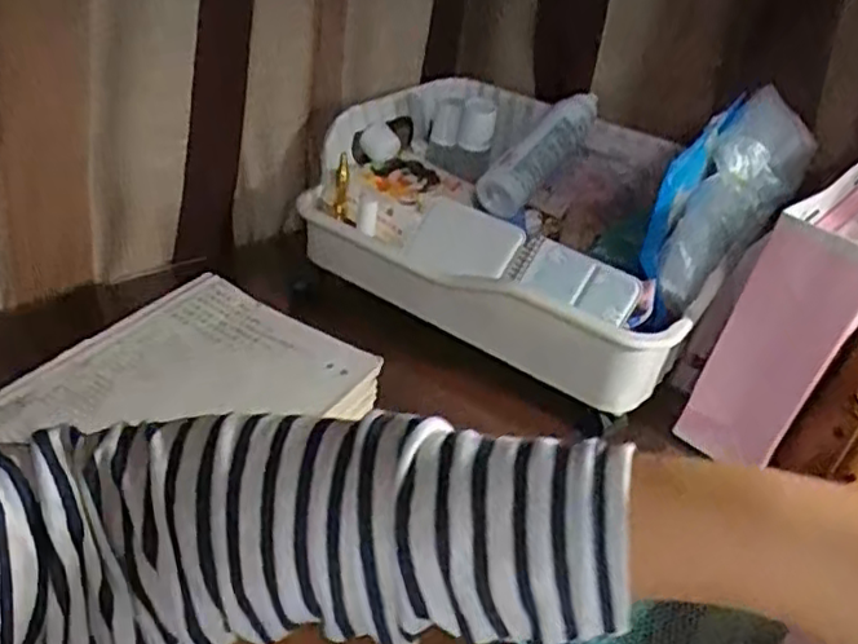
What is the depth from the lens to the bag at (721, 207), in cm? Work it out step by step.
Opposite edges: (817, 144), (646, 324)
Physical size across the line of sight ≈ 19.3 cm
Apparent size = √((817 - 646)² + (324 - 144)²) = 248 px
Focal length ≈ 770 px
Depth = focal length × physical size / apparent size = 770 × 19.3 / 248 = 59.9 cm
